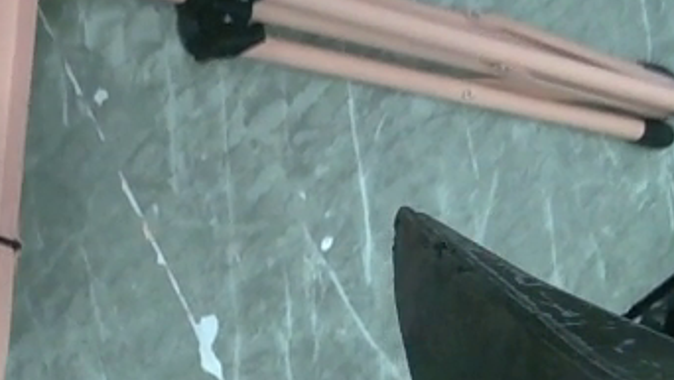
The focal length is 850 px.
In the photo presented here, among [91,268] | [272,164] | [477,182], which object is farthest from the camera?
[477,182]

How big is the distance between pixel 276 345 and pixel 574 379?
1.187ft

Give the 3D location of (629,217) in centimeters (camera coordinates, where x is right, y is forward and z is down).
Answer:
(17.6, 56.9, 1.6)

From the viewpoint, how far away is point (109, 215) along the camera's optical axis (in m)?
0.40

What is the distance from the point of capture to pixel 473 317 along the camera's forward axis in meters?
0.11

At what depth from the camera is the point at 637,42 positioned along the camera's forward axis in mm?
583

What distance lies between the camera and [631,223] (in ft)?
1.87

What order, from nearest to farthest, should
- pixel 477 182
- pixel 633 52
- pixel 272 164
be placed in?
1. pixel 272 164
2. pixel 477 182
3. pixel 633 52

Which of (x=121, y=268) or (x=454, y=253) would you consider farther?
(x=121, y=268)

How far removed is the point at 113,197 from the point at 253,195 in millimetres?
74

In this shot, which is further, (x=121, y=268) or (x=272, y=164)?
(x=272, y=164)

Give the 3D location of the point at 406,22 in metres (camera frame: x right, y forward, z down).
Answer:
(0.033, 0.433, -0.084)

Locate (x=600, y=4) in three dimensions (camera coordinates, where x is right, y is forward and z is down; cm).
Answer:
(16.3, 56.8, -11.8)

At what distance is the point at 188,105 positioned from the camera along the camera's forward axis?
0.42 metres

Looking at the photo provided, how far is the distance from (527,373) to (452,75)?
414 mm

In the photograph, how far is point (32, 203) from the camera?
0.38m

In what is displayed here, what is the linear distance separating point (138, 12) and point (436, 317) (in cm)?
32.1

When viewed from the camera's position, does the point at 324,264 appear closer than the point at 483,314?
No

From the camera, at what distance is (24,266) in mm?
377

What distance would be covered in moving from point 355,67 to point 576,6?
0.588 ft

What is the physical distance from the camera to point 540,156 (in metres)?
0.54

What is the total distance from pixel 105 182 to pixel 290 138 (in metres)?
0.10

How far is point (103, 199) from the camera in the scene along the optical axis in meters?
0.40
